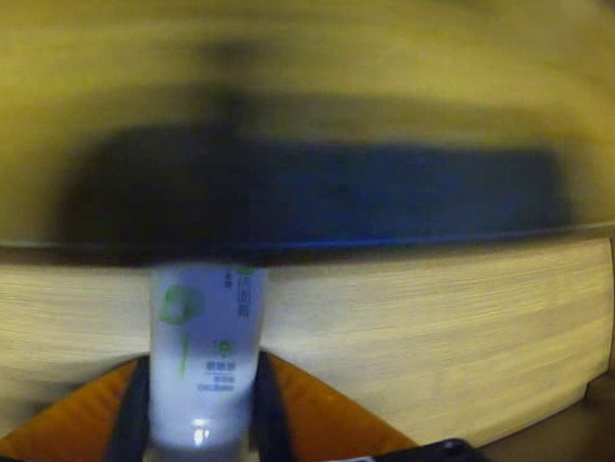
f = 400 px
- Depth of the white tube from the viewer? Not visible? Then just say "none".
- Relative to the camera, the white tube sits at a depth of 10.6 centimeters.
- I'd like the distance from the camera to the spot at pixel (446, 70).
- Relative to the camera, the spot at pixel (446, 70) sits at a depth of 13.4 centimeters.
- Let me know the depth of the spot at pixel (118, 305).
- Looking through the camera, the spot at pixel (118, 305) is about 11.7 centimeters away.
